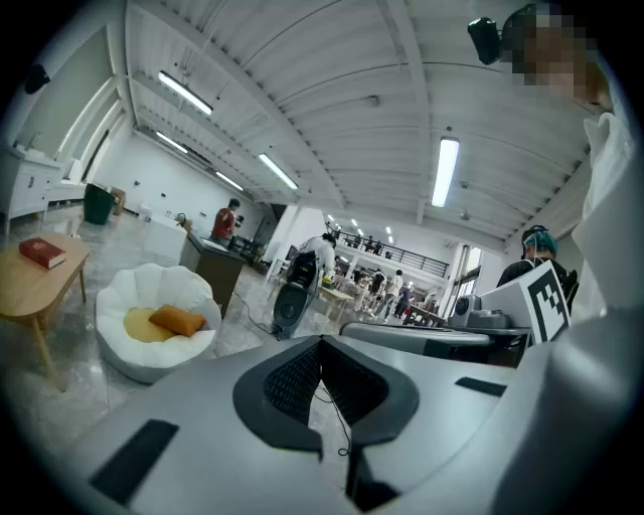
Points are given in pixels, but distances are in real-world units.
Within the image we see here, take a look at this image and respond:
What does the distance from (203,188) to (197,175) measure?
0.521m

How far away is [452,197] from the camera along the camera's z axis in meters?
1.999

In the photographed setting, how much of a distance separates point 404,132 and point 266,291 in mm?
3836

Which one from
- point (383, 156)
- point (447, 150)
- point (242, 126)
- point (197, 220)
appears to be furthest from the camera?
point (197, 220)

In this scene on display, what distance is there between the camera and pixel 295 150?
8.710 feet

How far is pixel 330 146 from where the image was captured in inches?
87.61

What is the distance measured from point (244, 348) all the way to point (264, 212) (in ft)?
16.589

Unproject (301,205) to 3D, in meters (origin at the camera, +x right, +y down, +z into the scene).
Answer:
(-0.624, -1.695, 4.716)

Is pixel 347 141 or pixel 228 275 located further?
pixel 347 141

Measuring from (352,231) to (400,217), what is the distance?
6.416ft

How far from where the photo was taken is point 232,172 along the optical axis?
4.520 metres

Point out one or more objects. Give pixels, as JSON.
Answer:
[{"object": "cushion", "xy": [178, 321]}]

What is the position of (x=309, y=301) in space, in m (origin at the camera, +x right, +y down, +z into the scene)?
(-0.126, 0.478, 1.649)

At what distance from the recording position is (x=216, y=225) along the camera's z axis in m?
2.816

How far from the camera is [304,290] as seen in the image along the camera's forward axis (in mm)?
1579

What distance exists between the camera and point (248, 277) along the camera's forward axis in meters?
3.900

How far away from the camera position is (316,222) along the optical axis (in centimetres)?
541.2
